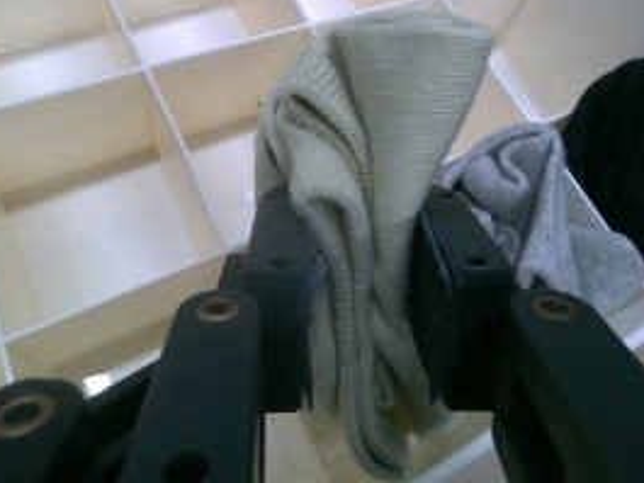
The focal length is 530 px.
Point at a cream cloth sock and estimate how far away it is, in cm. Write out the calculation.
Pixel: (365, 110)
Edge pixels: (334, 415), (384, 12)
Apparent span = √((384 - 334)² + (415 - 12)²) = 406 px
True span ≈ 7.0 cm
Depth = focal length × true span / apparent span = 530 × 7.0 / 406 = 9.1 cm
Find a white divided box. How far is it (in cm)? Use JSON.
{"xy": [47, 47], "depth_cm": 20.9}
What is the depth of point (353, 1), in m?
0.25
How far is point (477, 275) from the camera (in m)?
0.07
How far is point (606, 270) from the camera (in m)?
0.16
